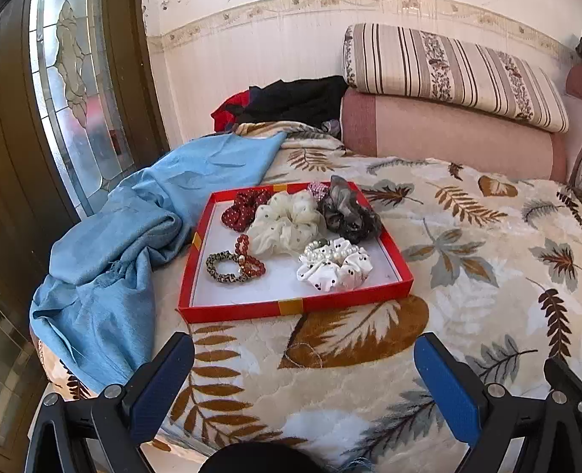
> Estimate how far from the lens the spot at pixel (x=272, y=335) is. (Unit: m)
Estimated at 0.257 m.
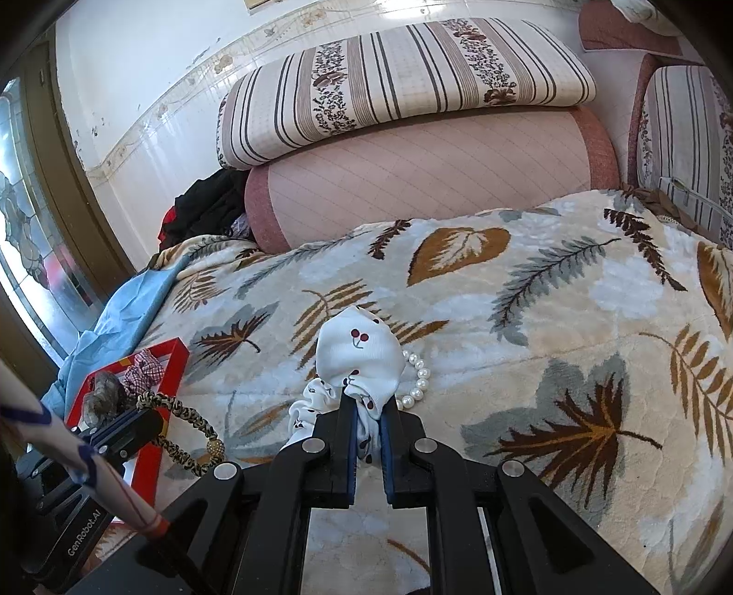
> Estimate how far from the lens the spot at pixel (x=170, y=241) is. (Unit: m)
Estimated at 0.700 m.
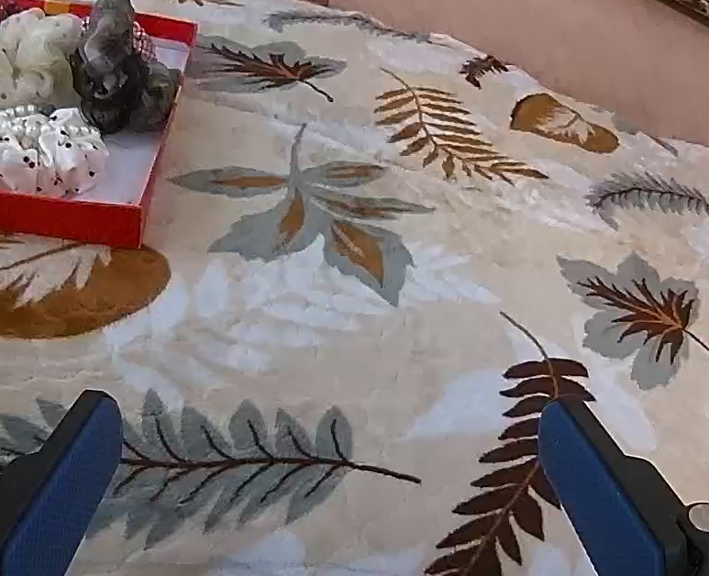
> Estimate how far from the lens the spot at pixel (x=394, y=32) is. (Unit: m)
Estimated at 0.641 m.
